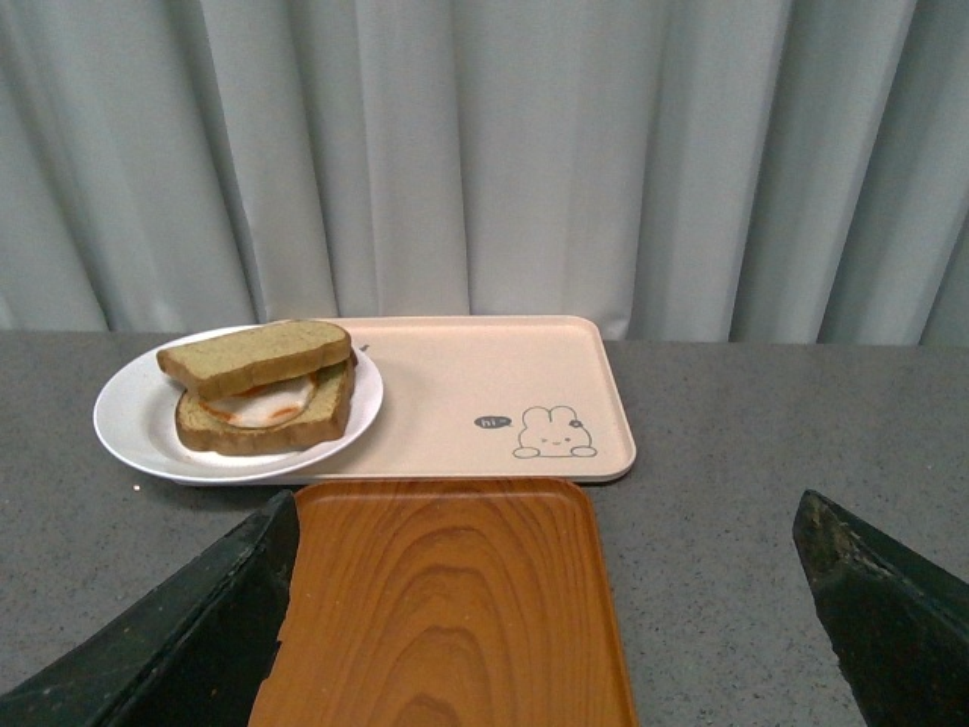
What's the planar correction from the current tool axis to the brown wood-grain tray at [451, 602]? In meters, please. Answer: Left 0.029 meters, down 0.236 meters.
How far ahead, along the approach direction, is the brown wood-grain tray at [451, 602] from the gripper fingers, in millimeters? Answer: 171 millimeters.
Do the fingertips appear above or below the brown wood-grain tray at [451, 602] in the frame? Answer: Above.
